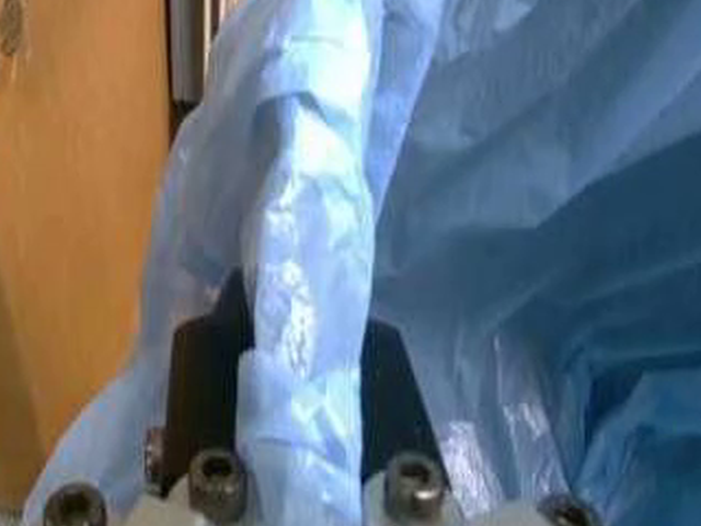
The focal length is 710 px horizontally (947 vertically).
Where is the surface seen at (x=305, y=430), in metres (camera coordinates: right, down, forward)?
(-0.006, 0.016, 0.091)

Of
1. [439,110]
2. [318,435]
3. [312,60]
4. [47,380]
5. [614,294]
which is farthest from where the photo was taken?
[47,380]

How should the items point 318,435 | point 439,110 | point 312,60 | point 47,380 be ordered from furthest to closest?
point 47,380, point 439,110, point 312,60, point 318,435

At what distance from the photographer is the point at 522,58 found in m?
0.21

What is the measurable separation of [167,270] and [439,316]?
144mm

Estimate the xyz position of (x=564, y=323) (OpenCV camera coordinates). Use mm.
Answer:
(75, 17, 273)

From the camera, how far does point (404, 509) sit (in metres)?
0.09

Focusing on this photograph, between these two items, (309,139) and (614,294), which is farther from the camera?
(614,294)

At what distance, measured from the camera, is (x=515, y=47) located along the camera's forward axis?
0.20m

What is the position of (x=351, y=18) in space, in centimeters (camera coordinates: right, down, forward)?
(0.0, -3.0, 12.0)

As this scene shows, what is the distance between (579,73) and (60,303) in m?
0.37

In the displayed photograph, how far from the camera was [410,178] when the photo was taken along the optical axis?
229mm

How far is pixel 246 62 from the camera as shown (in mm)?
118

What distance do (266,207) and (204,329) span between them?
0.02 metres

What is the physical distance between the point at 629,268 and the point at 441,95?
8.9 centimetres

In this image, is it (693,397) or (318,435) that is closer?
(318,435)

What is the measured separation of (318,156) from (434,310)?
0.17 metres

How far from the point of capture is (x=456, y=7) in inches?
7.64

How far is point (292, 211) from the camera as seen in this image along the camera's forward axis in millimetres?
101

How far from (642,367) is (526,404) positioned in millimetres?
40

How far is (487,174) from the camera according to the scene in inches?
9.16

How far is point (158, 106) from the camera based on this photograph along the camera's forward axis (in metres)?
0.64

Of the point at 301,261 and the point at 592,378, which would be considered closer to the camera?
the point at 301,261
